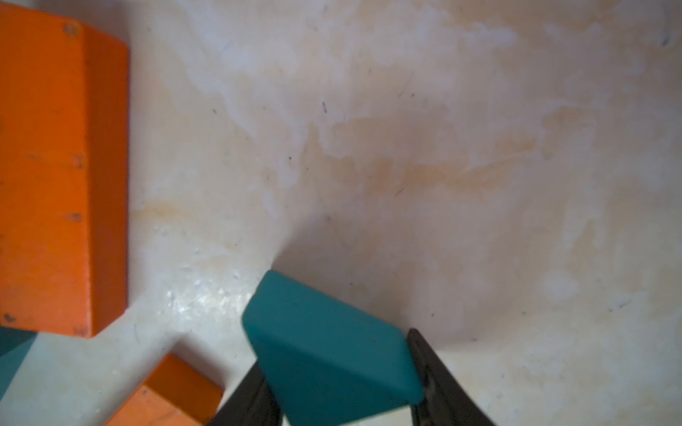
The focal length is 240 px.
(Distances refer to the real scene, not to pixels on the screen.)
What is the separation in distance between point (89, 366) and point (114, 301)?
0.115 feet

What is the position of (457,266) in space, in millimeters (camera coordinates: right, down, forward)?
(47, 21, 96)

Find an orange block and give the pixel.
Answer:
(55, 166)

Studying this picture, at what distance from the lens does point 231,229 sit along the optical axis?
8.8 centimetres

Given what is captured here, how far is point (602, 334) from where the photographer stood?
0.106 metres

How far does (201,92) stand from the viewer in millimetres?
78

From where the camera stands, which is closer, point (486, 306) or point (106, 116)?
point (106, 116)

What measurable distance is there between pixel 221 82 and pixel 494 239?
0.113 meters

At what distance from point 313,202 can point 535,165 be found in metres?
0.084

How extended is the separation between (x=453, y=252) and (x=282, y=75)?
0.286 ft

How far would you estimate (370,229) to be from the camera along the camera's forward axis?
9.1 cm

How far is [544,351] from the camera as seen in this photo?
10.7 centimetres

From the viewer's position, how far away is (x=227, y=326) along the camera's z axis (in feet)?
0.314

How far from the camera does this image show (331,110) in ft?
0.268

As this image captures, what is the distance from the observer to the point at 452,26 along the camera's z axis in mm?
79

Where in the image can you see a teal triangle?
(328, 350)

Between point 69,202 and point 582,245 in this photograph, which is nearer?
point 69,202

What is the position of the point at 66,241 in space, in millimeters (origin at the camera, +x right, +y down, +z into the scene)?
(-85, 9, 74)
